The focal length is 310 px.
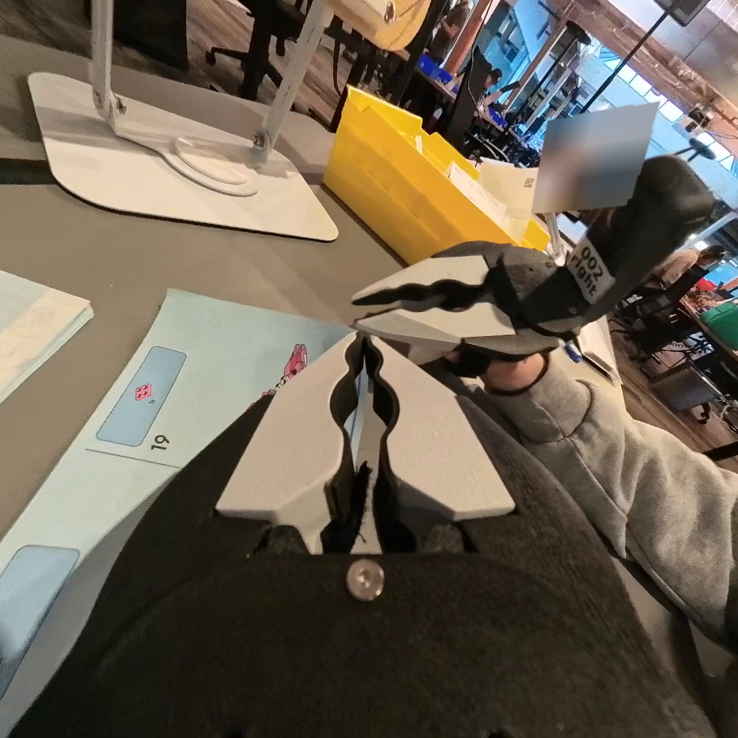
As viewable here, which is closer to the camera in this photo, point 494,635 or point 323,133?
point 494,635

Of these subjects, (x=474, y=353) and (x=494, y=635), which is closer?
(x=494, y=635)

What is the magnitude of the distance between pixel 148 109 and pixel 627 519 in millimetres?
571

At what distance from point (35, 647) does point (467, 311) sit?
0.759ft

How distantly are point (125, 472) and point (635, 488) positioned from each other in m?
0.360

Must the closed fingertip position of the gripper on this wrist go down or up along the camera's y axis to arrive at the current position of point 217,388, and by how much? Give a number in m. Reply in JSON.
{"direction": "down", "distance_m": 0.026}

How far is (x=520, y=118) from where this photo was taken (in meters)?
4.989

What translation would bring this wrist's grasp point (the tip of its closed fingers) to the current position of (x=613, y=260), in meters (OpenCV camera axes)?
(0.145, -0.050, 0.032)

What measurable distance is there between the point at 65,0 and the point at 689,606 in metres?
3.279

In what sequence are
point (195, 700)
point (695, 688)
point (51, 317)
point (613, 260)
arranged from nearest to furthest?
point (195, 700) < point (51, 317) < point (613, 260) < point (695, 688)

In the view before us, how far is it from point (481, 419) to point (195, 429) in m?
0.138

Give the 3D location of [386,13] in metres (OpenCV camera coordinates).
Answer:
(0.014, -0.282, 0.245)

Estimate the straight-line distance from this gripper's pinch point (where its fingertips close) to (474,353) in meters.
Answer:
0.102

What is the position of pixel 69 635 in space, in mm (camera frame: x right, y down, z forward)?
(-97, 86, 100)

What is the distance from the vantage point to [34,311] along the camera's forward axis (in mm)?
145

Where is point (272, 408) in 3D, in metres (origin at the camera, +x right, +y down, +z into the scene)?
(-0.028, 0.012, 0.090)

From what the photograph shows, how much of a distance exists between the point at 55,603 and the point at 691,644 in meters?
0.433

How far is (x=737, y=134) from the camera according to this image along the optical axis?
4.271m

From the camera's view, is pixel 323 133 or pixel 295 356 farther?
pixel 323 133

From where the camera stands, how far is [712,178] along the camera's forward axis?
15.205 feet

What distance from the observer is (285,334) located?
223 millimetres

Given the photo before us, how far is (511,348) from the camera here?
197 millimetres

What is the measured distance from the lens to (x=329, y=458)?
7.5 centimetres

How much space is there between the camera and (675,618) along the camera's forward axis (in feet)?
0.877

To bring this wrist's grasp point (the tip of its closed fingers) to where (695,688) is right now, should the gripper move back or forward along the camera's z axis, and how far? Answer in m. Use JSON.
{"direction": "forward", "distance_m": 0.080}

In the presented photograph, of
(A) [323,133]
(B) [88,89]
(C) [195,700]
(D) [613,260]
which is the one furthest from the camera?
(A) [323,133]

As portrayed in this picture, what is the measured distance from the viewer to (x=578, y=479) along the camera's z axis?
0.888 ft
